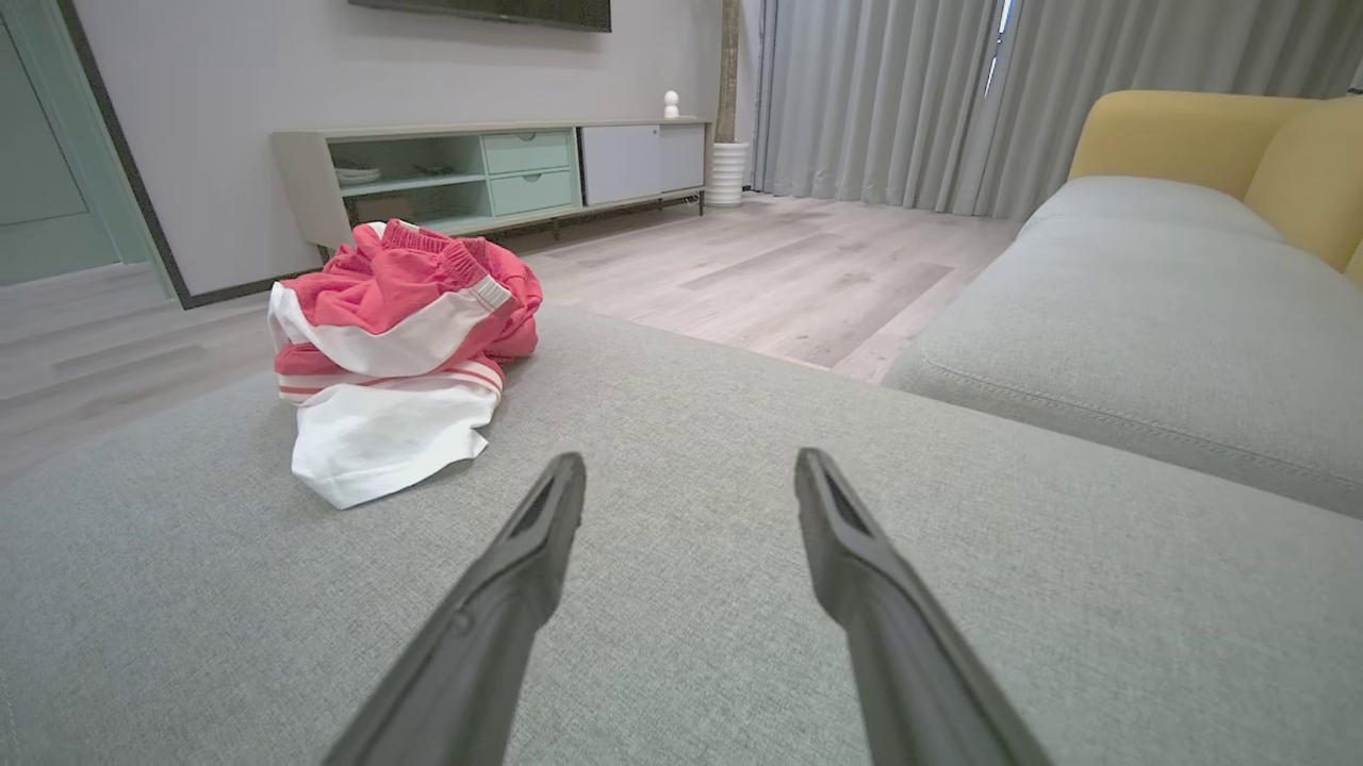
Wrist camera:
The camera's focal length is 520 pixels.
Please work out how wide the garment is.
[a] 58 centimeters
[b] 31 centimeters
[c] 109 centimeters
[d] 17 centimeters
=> [d]
